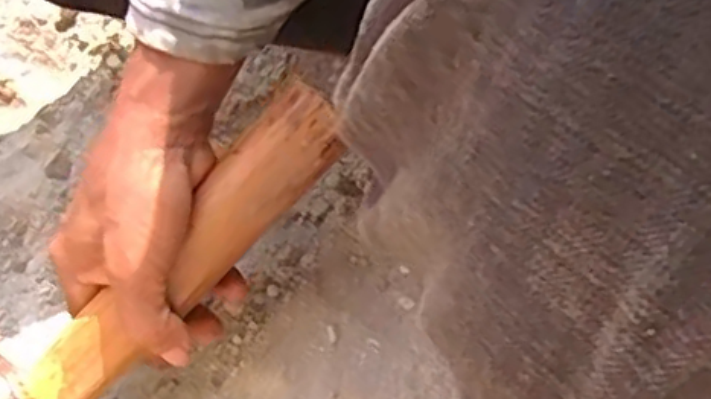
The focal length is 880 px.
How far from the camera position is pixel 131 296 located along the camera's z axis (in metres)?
0.374

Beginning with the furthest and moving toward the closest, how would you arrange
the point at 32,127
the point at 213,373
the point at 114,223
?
the point at 32,127
the point at 213,373
the point at 114,223

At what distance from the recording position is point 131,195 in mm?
373

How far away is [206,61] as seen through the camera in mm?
380

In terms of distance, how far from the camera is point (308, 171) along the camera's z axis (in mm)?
408

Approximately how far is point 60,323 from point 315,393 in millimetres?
154

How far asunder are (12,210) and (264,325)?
0.570 ft

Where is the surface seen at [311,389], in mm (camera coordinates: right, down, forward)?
(-25, 104, 475)

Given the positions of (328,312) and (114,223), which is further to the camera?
(328,312)

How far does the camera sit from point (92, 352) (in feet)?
1.308

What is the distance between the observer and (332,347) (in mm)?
488

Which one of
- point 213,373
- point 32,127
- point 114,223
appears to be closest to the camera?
point 114,223

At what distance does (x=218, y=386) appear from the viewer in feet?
1.542

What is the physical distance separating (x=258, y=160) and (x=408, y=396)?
0.527 ft

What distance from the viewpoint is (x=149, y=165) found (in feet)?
1.238

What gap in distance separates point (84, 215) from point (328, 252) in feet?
0.577

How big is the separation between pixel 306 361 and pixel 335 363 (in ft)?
0.053

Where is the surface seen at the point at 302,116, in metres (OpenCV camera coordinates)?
(-0.025, -0.038, 0.405)

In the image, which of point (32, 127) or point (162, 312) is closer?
point (162, 312)

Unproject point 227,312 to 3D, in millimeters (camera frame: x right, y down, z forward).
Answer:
(-73, 65, 491)

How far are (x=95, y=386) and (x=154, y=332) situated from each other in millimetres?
47

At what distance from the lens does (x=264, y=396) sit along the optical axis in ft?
1.541
